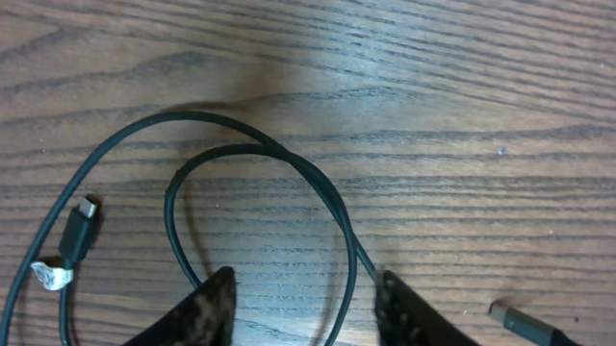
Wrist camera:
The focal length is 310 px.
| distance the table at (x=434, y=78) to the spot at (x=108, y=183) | 15.0 centimetres |
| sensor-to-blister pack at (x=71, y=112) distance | Blister pack not visible |
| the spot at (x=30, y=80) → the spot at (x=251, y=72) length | 8.9 centimetres |
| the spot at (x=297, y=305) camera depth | 15.9 centimetres |
